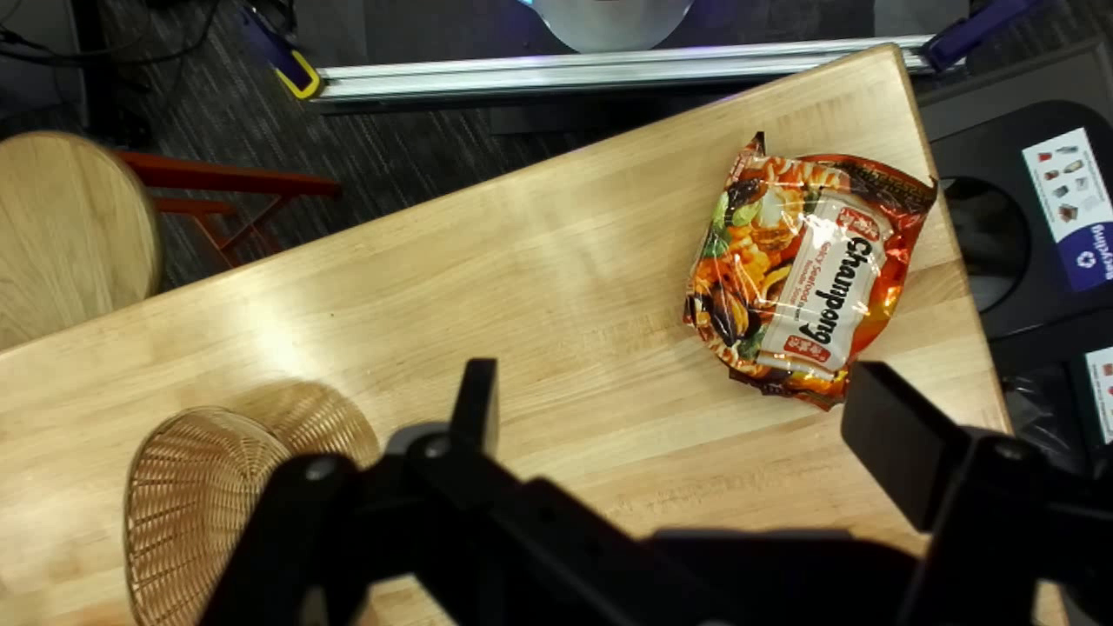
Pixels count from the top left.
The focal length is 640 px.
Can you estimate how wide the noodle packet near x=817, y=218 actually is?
Best guess: 13.0 cm.
